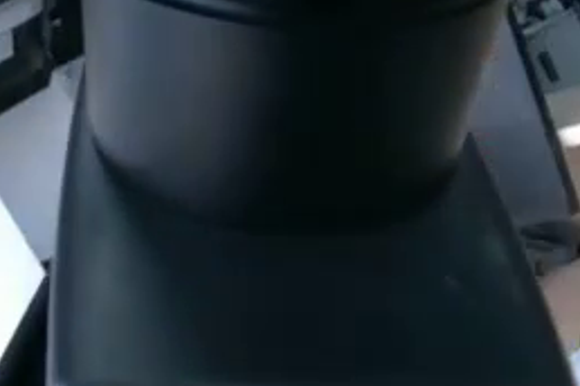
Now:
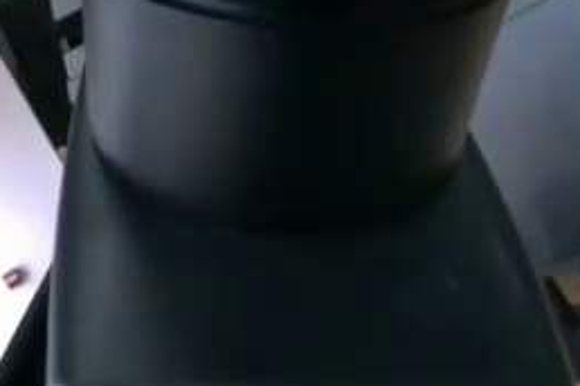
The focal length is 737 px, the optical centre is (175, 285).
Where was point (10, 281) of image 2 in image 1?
out of view
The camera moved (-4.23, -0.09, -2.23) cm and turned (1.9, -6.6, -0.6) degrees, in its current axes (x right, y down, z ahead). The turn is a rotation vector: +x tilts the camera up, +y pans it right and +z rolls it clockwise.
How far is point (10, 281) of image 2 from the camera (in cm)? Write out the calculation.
Same point in image 1: out of view, so can't triangulate
Depth by eye ≈ 347.2 cm
